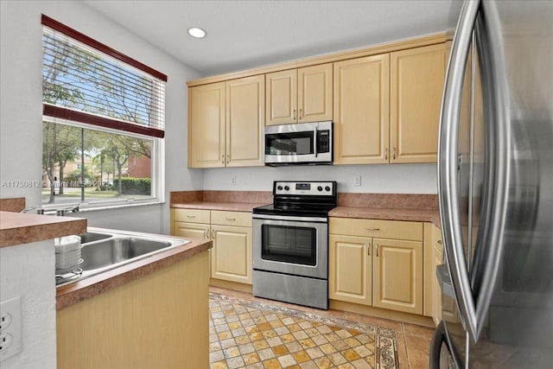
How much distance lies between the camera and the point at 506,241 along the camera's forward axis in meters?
0.45

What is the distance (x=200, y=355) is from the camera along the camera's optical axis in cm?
125

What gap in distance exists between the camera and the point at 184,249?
45.8 inches

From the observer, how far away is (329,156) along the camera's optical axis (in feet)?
8.64

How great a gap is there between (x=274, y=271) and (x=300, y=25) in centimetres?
225

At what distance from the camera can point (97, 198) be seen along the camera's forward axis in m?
2.38

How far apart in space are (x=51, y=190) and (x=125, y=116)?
91cm

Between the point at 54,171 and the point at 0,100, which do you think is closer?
the point at 0,100

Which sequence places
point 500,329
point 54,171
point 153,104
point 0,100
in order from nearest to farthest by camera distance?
point 500,329, point 0,100, point 54,171, point 153,104

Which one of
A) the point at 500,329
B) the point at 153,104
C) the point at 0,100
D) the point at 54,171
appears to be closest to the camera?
the point at 500,329

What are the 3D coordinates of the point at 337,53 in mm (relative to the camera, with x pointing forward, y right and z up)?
(2674, 586, 1264)

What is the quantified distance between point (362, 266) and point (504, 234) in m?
2.01

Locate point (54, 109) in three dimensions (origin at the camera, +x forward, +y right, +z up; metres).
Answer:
(1.97, -1.57, 0.53)

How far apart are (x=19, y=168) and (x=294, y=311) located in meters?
2.23

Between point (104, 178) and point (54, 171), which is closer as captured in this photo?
point (54, 171)

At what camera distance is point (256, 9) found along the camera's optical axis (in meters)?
2.23

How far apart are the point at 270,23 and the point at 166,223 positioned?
2.27m

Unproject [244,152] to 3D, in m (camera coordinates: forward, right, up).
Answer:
(3.06, -0.35, 0.35)

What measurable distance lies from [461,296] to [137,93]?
2947 mm

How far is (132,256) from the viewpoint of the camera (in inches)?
61.0

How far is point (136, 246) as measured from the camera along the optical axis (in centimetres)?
153

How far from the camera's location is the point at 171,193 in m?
3.13

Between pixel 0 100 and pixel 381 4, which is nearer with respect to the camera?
pixel 0 100
